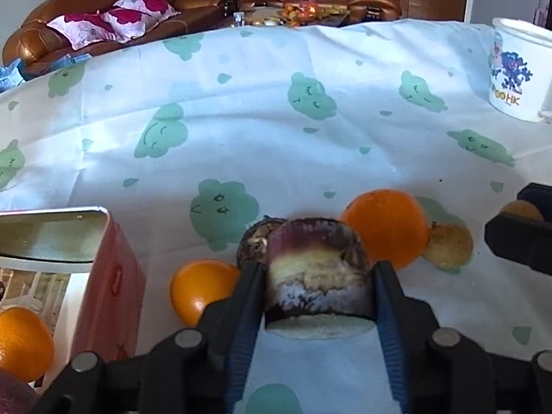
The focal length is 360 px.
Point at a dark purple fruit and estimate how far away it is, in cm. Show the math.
Location: (317, 278)
Edge pixels: (267, 278), (367, 278)
Apparent span = 367 − 267 = 100 px
Actual span ≈ 3.1 cm
Depth = focal length × actual span ÷ apparent span = 360 × 3.1 ÷ 100 = 11.2 cm
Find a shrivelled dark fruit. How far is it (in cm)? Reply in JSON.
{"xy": [253, 243], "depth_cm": 16.6}
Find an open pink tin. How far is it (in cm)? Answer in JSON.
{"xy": [119, 284], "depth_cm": 14.0}
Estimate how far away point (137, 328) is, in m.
0.15
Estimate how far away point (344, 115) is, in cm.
32.5
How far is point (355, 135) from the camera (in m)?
0.29
